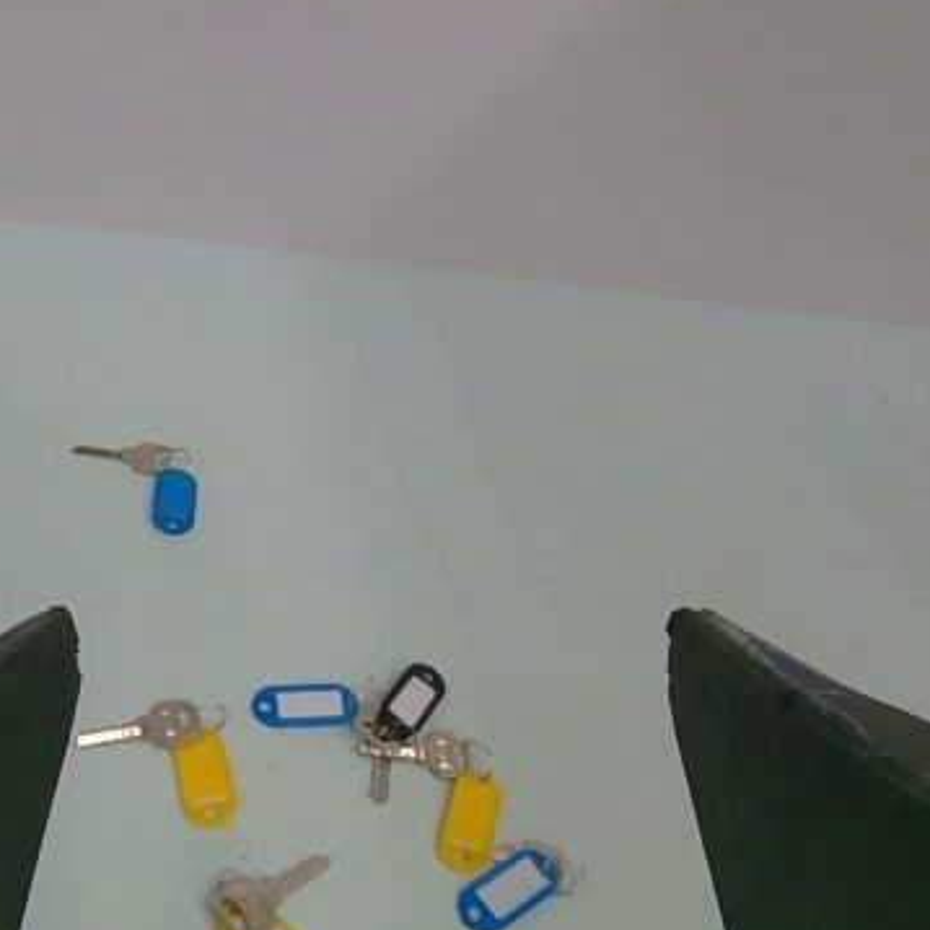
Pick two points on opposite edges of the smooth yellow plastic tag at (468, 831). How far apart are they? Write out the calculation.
Physical size ≈ 4.2 cm
Opposite edges: (459, 870), (482, 777)
Apparent size = sqrt((482 - 459)^2 + (870 - 777)^2) = 96 px
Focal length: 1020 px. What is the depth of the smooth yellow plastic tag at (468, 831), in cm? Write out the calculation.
Depth = focal length * physical size / apparent size = 1020 * 4.2 / 96 = 44.6 cm
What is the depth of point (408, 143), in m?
0.703
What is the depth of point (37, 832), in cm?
13.4
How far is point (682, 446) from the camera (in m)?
0.685
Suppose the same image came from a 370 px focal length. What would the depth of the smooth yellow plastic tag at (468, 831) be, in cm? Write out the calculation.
Depth = focal length * physical size / apparent size = 370 * 4.2 / 96 = 16.2 cm
